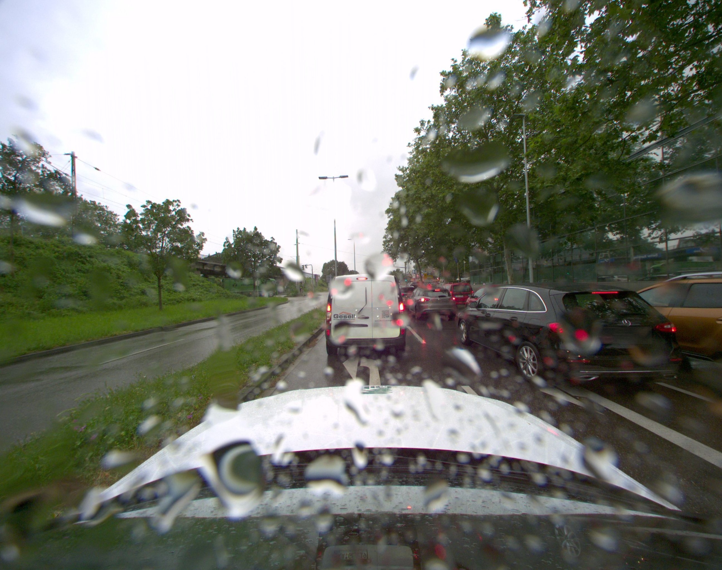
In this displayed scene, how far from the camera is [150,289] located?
23996 mm

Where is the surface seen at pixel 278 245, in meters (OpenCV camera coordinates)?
(-10.93, -4.66, 33.67)

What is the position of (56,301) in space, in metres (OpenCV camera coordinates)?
(-16.86, 0.98, 14.71)

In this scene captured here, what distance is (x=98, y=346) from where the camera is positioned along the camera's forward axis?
9.67 meters

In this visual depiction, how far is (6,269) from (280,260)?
773 inches

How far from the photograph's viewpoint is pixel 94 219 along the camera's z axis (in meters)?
63.6

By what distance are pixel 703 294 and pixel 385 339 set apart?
522 cm

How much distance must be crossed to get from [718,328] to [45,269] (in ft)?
92.8

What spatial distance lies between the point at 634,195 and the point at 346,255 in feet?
28.9

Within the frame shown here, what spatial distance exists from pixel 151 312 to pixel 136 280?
9.04 m

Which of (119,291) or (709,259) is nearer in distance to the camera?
(709,259)

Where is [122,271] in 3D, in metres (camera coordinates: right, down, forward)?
(-21.72, -1.07, 24.12)

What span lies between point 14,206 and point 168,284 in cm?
1295

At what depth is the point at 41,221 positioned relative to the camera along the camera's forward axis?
173ft

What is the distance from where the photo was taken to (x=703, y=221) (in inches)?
891

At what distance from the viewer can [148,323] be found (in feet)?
41.5

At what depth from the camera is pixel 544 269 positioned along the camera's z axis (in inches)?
1698

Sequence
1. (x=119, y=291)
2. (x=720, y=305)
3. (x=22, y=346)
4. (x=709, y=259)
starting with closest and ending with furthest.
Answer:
(x=720, y=305) → (x=22, y=346) → (x=709, y=259) → (x=119, y=291)

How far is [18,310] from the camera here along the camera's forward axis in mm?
13254

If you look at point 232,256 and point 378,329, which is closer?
point 378,329

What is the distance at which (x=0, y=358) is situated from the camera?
282 inches

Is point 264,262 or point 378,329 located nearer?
point 378,329

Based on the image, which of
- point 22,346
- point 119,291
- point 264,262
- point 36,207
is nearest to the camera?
point 22,346
